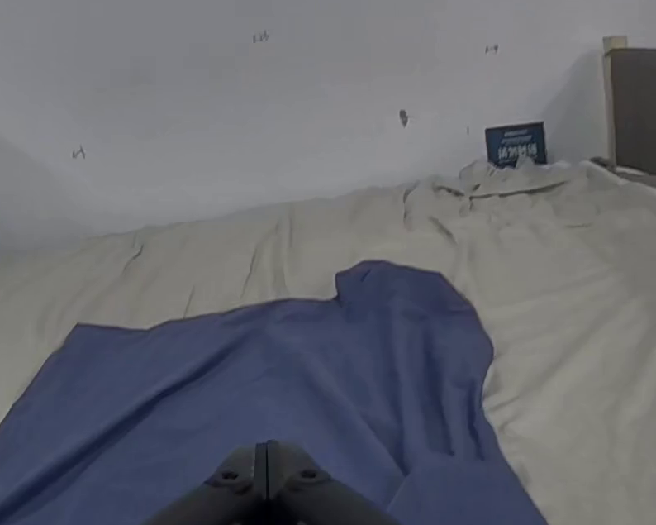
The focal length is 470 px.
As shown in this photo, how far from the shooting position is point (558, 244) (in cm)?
73.0

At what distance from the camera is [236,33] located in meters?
1.150

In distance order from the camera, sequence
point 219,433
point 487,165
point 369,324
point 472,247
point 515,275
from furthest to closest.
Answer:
point 487,165 → point 472,247 → point 515,275 → point 369,324 → point 219,433

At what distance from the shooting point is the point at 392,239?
2.898 feet

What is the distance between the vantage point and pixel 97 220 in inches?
54.29

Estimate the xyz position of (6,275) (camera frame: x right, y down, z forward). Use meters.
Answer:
(-0.872, 0.040, 1.074)

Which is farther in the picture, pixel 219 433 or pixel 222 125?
pixel 222 125

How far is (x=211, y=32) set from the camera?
1.149 metres

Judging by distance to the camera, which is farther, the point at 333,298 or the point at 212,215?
the point at 212,215

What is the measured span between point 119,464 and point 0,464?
6.45 inches

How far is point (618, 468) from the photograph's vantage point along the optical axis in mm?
343

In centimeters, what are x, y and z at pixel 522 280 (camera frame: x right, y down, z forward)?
(28.4, 2.7, 65.1)

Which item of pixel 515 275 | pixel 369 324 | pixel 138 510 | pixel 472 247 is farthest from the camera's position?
pixel 472 247

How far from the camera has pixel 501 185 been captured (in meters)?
1.047

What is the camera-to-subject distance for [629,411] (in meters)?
0.395

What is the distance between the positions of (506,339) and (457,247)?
277mm

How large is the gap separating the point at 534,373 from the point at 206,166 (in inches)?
42.41

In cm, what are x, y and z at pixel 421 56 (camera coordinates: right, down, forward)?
(26.0, -54.0, 116.1)

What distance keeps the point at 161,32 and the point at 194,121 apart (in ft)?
0.909

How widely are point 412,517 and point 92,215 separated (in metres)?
1.372

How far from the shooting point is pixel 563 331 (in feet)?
1.731

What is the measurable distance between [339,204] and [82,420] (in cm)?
80.9
